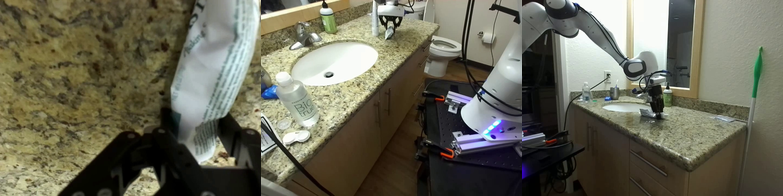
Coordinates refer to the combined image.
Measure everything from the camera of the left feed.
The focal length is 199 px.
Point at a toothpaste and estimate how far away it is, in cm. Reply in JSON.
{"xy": [212, 67], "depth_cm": 12.1}
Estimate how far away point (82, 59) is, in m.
0.144
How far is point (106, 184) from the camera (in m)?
0.083
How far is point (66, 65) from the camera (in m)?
0.147
